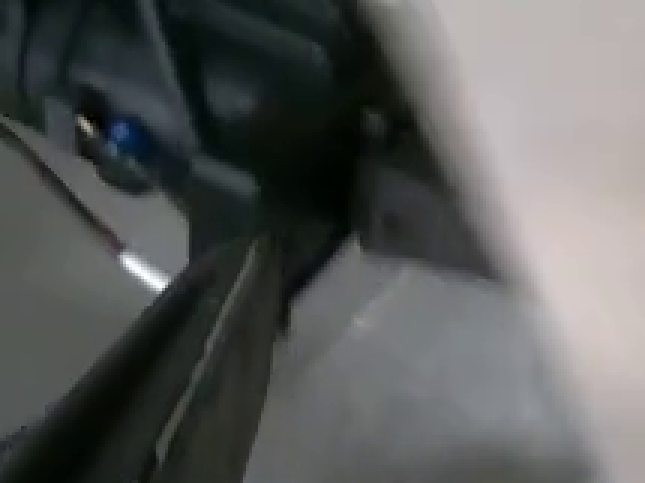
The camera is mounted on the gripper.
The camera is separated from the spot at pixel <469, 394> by 0.945 m.
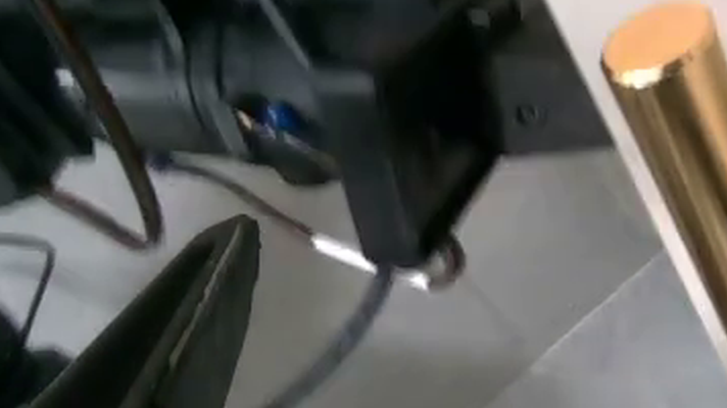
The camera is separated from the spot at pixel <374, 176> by 0.144 m.
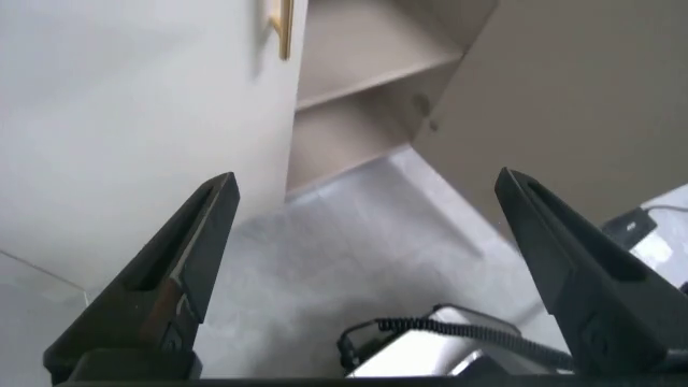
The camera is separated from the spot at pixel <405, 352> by 0.565 m.
